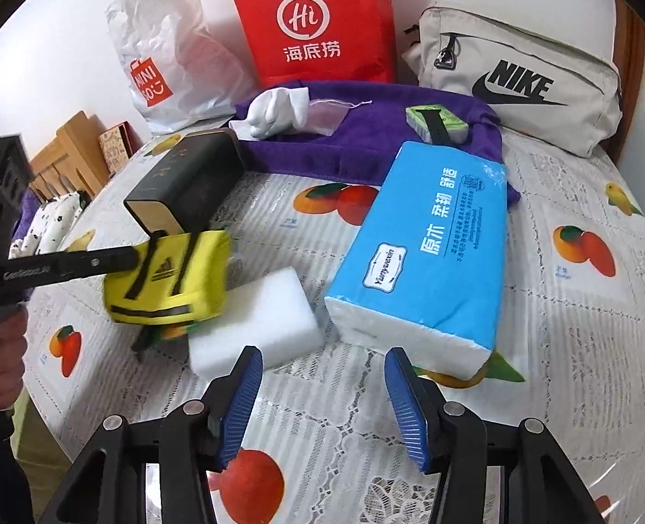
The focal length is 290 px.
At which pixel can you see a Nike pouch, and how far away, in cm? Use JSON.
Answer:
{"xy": [517, 82], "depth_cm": 26.0}

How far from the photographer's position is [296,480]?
0.420 ft

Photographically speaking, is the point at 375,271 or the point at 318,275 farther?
the point at 318,275

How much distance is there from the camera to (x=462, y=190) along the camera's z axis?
0.532ft

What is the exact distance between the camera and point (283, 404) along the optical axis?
0.158 metres

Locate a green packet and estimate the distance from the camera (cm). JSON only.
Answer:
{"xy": [452, 124], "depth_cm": 27.6}

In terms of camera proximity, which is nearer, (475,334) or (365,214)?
(475,334)

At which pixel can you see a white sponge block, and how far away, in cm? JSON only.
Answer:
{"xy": [258, 322], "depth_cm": 15.9}

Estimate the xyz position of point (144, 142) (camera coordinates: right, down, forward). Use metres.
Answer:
(-0.571, -0.397, 0.733)

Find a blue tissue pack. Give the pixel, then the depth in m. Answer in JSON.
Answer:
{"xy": [429, 262], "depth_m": 0.135}

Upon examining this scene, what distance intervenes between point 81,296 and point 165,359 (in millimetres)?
186

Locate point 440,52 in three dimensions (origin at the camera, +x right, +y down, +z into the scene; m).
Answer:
(0.169, -0.309, 0.307)

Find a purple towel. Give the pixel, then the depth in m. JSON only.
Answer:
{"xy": [364, 151], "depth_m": 0.245}

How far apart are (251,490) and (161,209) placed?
234 millimetres

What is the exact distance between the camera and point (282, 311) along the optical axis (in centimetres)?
16.1

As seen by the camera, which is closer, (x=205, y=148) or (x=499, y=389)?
(x=499, y=389)

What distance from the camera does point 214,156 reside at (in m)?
0.262

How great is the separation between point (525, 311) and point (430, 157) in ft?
0.431

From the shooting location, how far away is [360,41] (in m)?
0.327

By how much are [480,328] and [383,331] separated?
4.9 cm

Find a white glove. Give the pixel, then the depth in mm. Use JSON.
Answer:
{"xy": [276, 107], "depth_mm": 293}

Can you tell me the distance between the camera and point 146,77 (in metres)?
0.349

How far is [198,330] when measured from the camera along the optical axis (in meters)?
0.163
